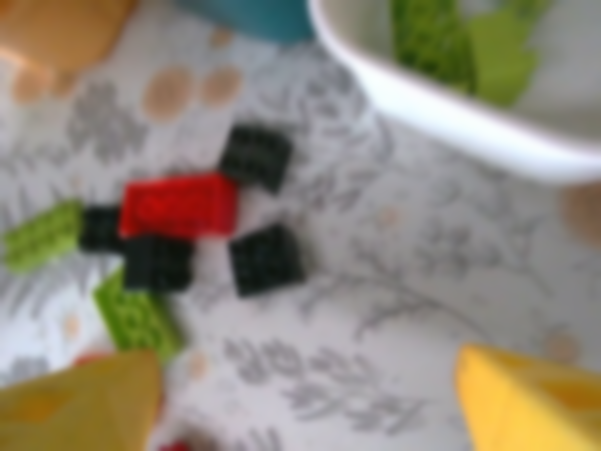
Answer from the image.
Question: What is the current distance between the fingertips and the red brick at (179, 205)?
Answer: Around 13.9 cm.

